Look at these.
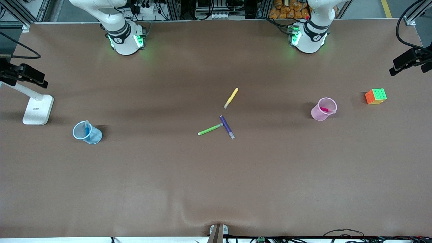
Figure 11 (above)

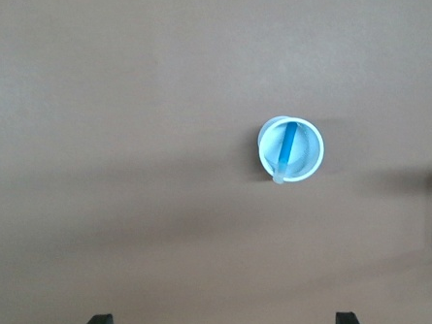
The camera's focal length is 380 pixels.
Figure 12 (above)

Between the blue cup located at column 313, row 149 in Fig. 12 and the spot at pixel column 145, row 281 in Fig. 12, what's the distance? 372 millimeters
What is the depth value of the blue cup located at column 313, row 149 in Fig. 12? 554 millimeters
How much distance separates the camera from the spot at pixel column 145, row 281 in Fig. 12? 665 millimeters
